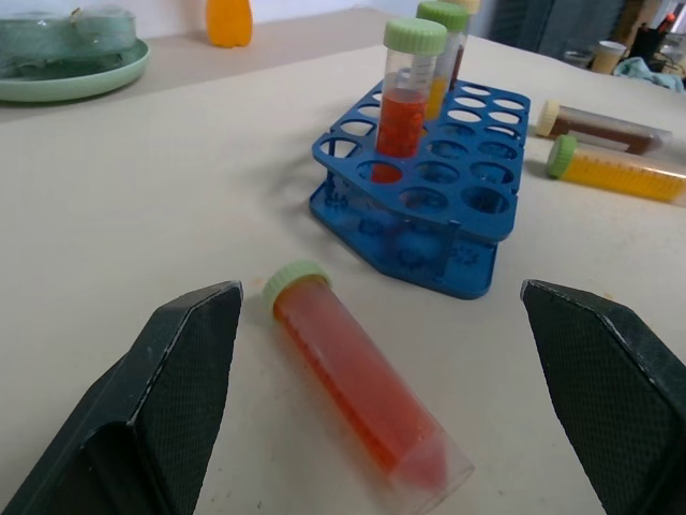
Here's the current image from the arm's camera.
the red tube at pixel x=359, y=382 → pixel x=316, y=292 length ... 5 cm
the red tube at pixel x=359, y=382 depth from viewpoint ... 17 cm
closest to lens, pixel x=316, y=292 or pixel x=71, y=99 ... pixel x=316, y=292
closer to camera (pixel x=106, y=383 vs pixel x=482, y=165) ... pixel x=106, y=383
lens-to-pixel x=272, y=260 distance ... 25 cm
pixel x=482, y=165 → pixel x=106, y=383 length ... 26 cm
